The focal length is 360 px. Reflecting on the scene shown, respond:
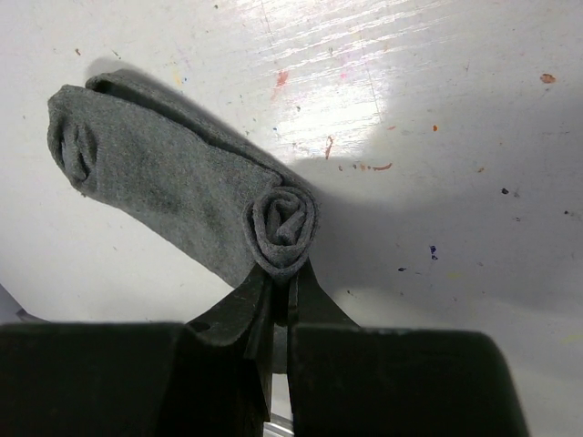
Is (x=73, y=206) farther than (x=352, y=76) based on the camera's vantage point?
Yes

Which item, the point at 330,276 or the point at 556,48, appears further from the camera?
the point at 330,276

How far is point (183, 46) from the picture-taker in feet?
0.419

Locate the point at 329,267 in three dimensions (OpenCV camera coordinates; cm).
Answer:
(1.3, 2.2, 15.7)

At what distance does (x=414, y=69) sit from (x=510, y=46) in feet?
0.073

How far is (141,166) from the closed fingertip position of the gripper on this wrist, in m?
0.082

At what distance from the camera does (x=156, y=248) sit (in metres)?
0.227

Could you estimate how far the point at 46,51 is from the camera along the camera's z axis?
167 millimetres

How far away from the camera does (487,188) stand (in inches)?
4.11

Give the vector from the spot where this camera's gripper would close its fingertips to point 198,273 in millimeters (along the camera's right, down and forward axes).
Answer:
(-56, 16, 68)

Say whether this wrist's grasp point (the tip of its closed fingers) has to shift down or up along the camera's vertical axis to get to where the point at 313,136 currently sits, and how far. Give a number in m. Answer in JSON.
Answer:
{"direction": "up", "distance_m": 0.046}

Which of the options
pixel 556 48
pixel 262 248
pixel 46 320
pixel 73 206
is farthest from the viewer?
pixel 46 320

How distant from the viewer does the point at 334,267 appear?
0.509 feet

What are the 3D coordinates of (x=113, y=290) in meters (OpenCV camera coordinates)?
(-0.162, 0.065, 0.311)

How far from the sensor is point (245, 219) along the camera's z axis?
137 mm

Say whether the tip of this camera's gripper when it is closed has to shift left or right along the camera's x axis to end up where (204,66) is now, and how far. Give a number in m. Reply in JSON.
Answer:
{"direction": "left", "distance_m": 0.029}

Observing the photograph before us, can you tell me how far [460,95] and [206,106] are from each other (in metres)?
0.091

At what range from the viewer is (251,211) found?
13.9 cm

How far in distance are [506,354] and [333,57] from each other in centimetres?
12.6

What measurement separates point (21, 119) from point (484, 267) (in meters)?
0.263

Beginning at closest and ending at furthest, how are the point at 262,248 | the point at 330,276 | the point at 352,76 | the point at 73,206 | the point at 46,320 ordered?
1. the point at 352,76
2. the point at 262,248
3. the point at 330,276
4. the point at 73,206
5. the point at 46,320

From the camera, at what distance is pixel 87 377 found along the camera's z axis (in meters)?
0.031

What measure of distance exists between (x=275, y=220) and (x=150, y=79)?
78 millimetres

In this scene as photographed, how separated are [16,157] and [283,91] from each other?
234 millimetres

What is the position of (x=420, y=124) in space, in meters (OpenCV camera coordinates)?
(0.035, -0.027, 0.103)

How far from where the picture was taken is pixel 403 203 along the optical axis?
12.1 centimetres
